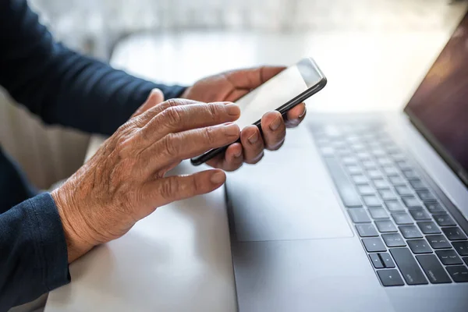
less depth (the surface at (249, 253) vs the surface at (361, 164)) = surface at (249, 253)
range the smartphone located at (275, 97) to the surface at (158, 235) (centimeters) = 16
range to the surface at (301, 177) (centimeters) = 61
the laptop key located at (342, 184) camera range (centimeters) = 61
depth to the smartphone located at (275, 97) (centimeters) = 58
